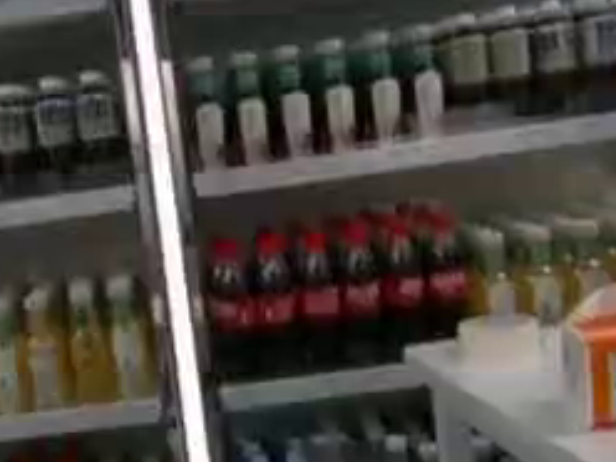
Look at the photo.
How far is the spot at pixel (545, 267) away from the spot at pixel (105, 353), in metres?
Roughly 0.74 metres

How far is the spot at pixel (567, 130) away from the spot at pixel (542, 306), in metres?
Roughly 0.30 metres

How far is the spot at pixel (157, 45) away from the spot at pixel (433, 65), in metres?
Roughly 0.48 metres

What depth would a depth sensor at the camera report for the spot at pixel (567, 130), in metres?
Roughly 1.51 metres

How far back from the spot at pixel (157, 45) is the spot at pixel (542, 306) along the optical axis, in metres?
Roughly 0.21 metres

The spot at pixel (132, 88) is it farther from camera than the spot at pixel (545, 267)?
No

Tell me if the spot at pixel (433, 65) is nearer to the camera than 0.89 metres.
No

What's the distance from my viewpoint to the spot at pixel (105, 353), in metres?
Roughly 1.35 metres

